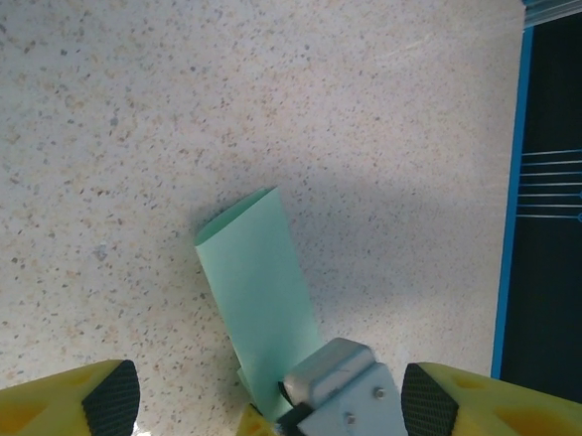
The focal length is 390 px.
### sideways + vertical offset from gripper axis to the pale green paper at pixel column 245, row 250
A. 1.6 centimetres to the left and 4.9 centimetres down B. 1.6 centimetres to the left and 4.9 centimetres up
A

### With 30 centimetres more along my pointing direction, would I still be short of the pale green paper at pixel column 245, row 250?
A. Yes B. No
B

